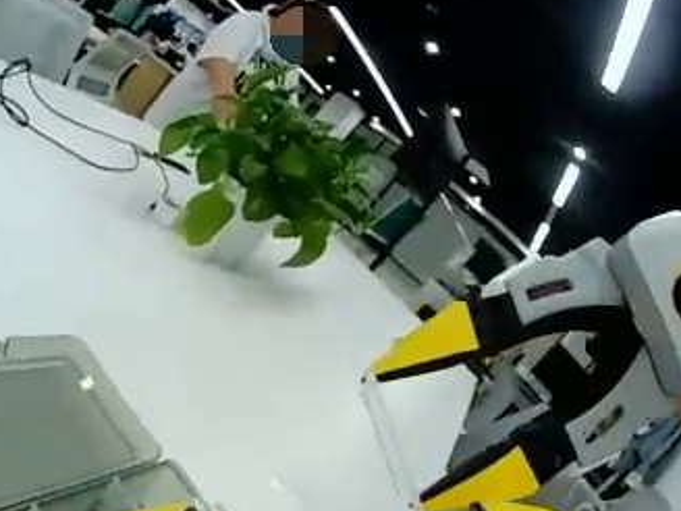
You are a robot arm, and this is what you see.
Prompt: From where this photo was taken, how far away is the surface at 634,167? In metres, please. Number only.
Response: 3.365

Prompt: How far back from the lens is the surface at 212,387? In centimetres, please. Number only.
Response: 40.4

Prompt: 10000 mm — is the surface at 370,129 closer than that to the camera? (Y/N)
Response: Y

